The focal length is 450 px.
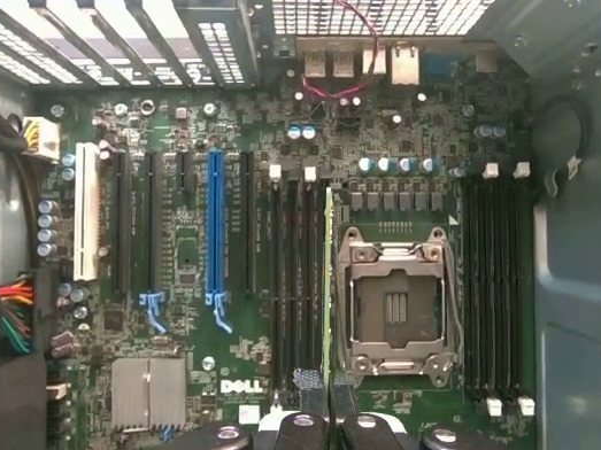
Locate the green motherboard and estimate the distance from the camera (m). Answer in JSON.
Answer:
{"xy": [184, 240], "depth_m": 0.293}

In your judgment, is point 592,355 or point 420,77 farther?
point 420,77

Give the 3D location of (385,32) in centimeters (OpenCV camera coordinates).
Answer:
(4.9, -11.1, 25.7)

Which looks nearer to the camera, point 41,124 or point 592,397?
point 592,397

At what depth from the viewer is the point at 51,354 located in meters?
0.28

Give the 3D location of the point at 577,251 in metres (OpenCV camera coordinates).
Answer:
(0.157, 0.015, 0.255)

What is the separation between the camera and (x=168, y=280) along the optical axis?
292mm

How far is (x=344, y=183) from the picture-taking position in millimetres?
294

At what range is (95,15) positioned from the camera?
19.7 cm

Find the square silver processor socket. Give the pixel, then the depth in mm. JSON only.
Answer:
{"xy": [395, 302], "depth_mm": 290}

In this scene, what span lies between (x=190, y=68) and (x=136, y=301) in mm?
150

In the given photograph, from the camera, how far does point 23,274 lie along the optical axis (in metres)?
0.27

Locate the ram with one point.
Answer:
(329,280)

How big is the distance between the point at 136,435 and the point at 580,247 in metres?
0.29

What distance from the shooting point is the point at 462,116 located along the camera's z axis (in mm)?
296

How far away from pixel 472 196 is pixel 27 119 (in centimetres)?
28.2

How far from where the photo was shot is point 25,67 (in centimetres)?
25.4

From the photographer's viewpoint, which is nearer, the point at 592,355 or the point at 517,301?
the point at 592,355

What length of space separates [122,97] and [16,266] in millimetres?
126

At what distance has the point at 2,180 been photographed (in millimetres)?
266
